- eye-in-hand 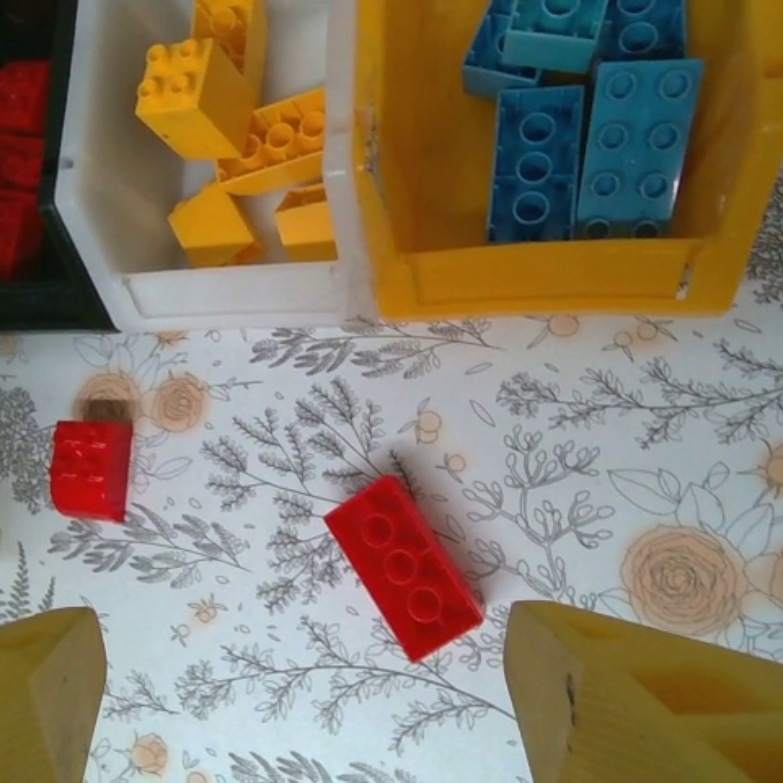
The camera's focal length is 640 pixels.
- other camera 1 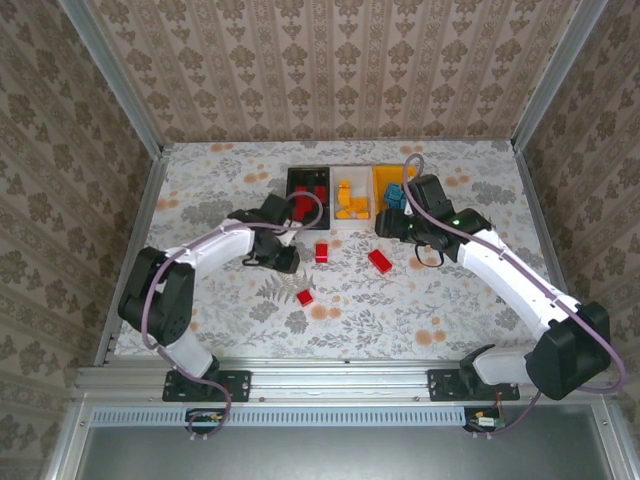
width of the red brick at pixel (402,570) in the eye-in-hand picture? 3.3 cm.
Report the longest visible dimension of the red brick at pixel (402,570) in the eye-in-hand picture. 6.4 cm.
